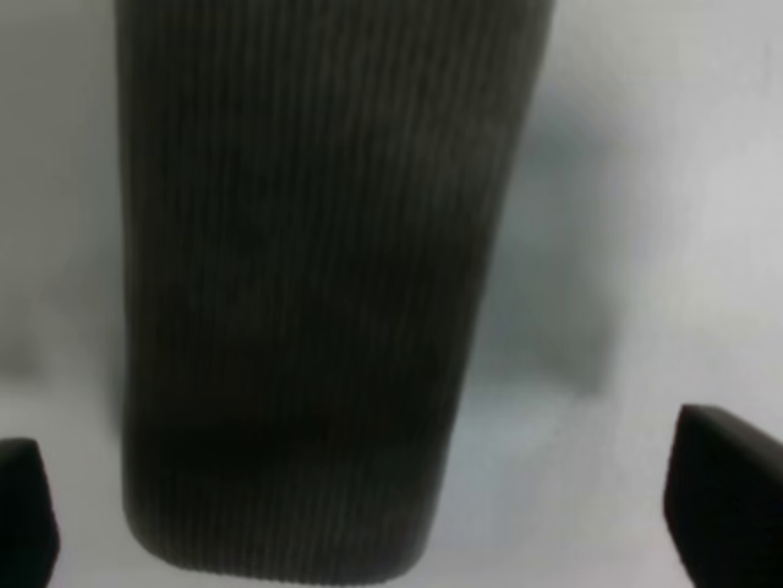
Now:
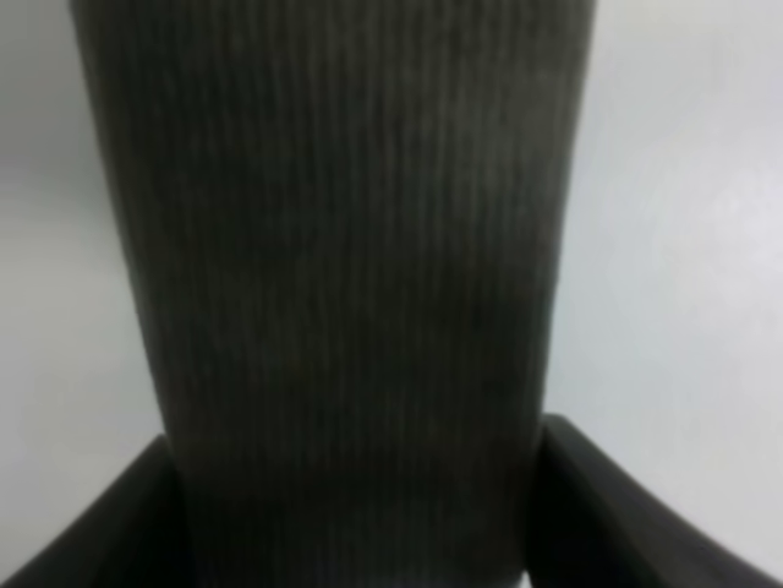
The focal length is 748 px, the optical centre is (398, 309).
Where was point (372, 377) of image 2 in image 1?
moved
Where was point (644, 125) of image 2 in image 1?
[659, 163]
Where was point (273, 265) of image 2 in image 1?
moved
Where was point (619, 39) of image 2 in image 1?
[620, 46]
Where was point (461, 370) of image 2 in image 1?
moved
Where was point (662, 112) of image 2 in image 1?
[684, 143]
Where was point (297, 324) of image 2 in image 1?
moved
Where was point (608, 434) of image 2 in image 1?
[627, 551]
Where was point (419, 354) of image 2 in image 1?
moved
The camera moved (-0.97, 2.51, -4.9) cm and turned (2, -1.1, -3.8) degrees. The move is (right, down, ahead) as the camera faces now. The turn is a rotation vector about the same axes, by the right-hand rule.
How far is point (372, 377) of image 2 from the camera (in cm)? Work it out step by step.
Match in image 1: it moved, so can't triangulate
Depth ≈ 9.1 cm
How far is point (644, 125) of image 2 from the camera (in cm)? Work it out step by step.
Match in image 1: (659, 163)
Lens distortion: small
Corrected for the turn = (659, 163) rotated by (-2, 1.1, 3.8) degrees = (682, 207)
Shift in y = 207 − 125 = 82 px
Pixels from centre = 207 − 309 = -102 px
Depth = (focal length × move down − pixels from centre × move ahead) / shift = (748 × 2.51 − (-102) × (-4.9)) / 82 = (1877.48 − 499.8) / 82 = 1377.68 / 82 = 16.8 cm
